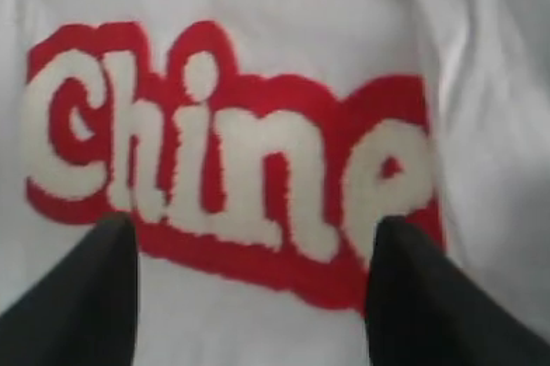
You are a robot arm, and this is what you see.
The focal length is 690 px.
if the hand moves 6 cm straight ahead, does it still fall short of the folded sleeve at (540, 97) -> no
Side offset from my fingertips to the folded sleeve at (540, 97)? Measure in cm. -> 5.9 to the right
